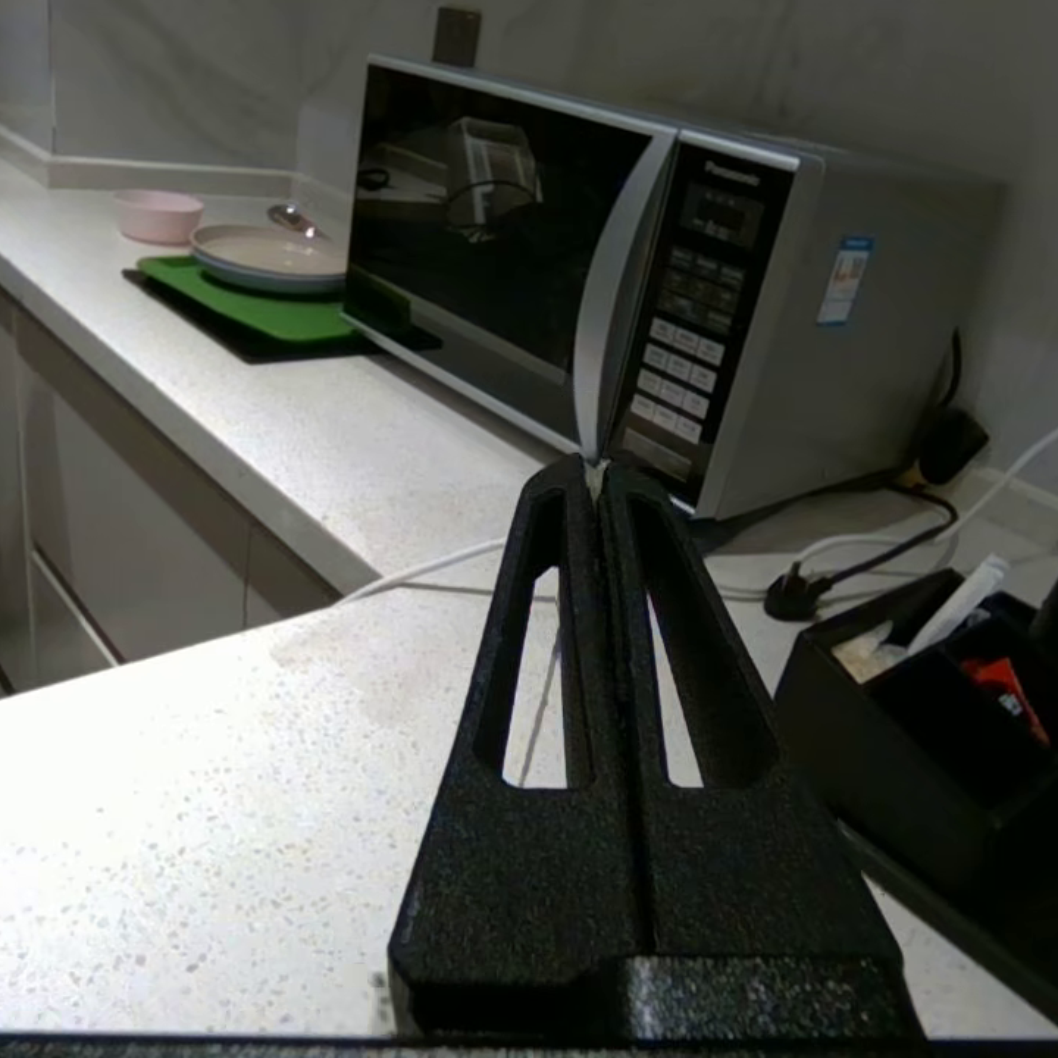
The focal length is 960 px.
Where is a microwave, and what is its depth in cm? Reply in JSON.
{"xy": [681, 288], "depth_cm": 66.7}
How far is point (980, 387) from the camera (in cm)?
88.1
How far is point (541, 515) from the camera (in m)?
0.114
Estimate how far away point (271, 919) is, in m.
0.382
